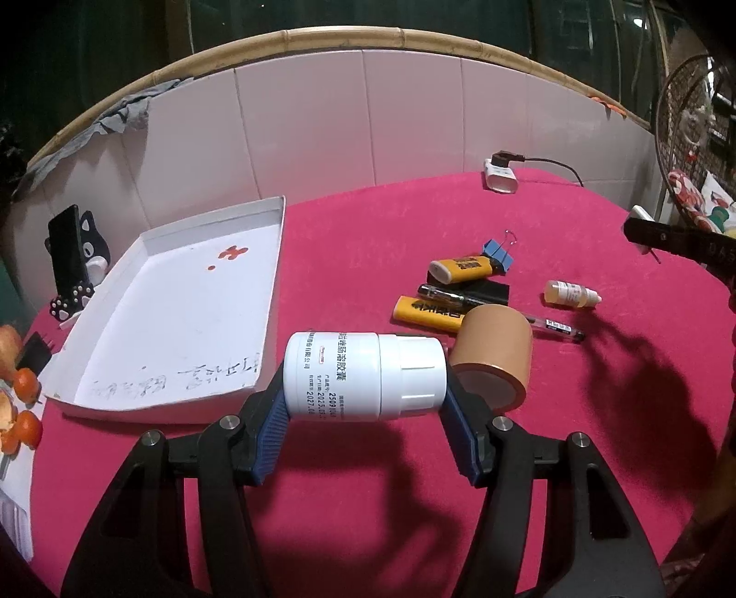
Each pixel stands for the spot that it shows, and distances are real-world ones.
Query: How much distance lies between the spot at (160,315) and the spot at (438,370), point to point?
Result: 290 millimeters.
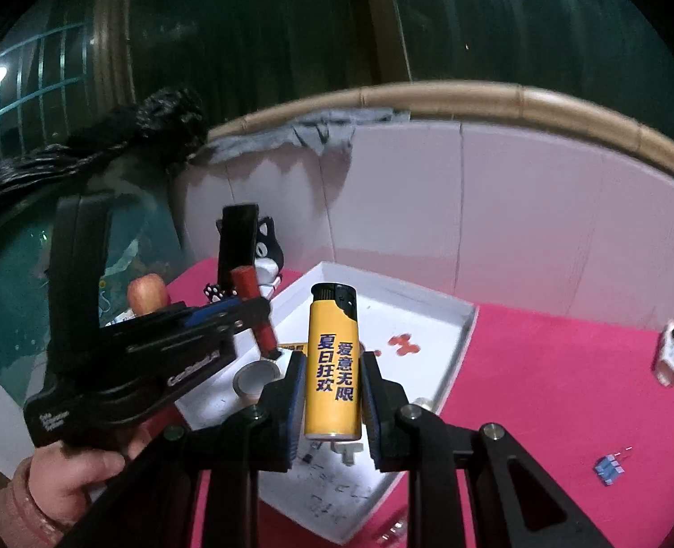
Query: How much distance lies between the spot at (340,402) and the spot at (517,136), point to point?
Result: 330 millimeters.
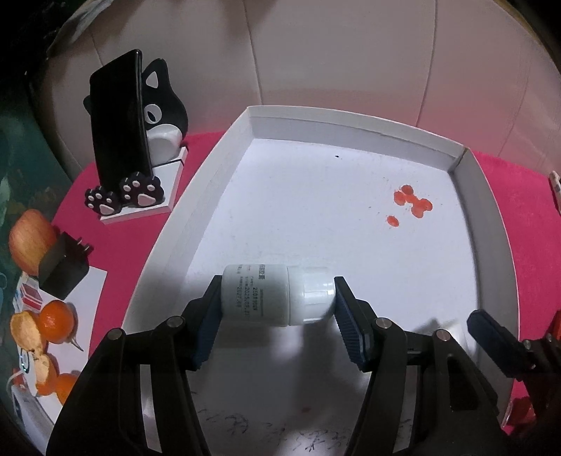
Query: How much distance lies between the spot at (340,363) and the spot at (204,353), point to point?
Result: 84 millimeters.
